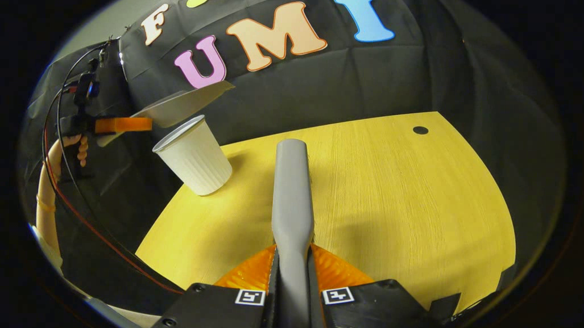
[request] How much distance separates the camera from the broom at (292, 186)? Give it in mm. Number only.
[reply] 147
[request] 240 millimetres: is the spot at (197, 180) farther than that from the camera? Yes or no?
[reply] Yes.
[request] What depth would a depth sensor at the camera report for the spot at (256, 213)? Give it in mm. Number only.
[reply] 456
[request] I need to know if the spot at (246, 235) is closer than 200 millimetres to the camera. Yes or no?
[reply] No.
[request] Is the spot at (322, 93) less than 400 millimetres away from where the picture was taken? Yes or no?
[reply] No.
